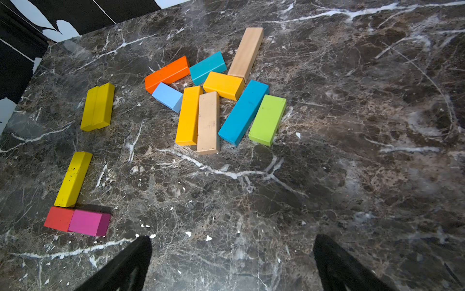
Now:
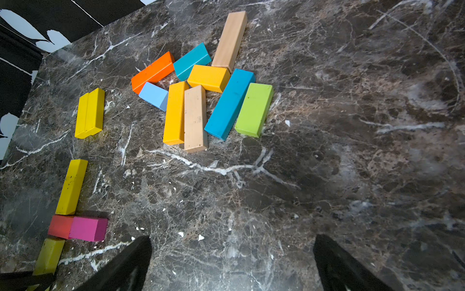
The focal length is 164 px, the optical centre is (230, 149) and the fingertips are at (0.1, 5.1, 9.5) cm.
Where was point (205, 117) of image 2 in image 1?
[219, 122]
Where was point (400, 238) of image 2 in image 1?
[398, 249]
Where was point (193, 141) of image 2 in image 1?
[206, 144]
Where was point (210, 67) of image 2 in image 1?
[226, 76]
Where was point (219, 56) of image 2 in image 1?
[235, 66]
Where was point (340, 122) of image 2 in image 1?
[347, 139]
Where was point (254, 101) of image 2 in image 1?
[268, 112]
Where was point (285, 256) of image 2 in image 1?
[292, 260]
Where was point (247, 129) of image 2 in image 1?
[260, 137]
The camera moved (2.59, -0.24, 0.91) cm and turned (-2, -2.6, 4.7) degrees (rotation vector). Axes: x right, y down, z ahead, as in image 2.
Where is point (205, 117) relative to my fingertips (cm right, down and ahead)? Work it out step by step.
In image 1: (219, 122)
Lens distortion: small
With the camera's turn undone = (219, 122) rotated by (2, 2.6, -4.7) degrees = (224, 117)
Parallax in x = 224 - 205 = 19 px
Pixels from centre = 224 - 230 = -6 px
Depth = (focal length * move right - pixels from centre * move ahead) / parallax = (164 * 2.59 - (-6) * 0.91) / 19 = (424.76 - (-5.46)) / 19 = 430.22 / 19 = 22.6 cm
Right of the camera ≈ -3.4 cm
Down from the camera ≈ -4.1 cm
From the fingertips = (right, down, depth) - fingertips = (-3.4, -4.1, 22.6) - (0.1, 5.1, 9.5) = (-3.5, -9.2, 13.1) cm
Between the fingers? no
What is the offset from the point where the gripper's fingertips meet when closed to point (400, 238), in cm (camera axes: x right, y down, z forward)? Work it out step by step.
In image 1: (398, 249)
Lens distortion: small
With the camera's turn undone = (398, 249) rotated by (2, 2.6, -4.7) degrees = (418, 231)
Parallax in x = 418 - 400 = 18 px
Pixels from centre = 418 - 230 = 188 px
Depth = (focal length * move right - pixels from centre * move ahead) / parallax = (164 * 2.59 - 188 * 0.91) / 18 = (424.76 - 171.08) / 18 = 253.68 / 18 = 14.1 cm
Right of the camera ≈ 14.8 cm
Down from the camera ≈ 7.2 cm
From the fingertips = (right, down, depth) - fingertips = (14.8, 7.2, 14.1) - (0.1, 5.1, 9.5) = (14.7, 2.1, 4.6) cm
Between the fingers? no
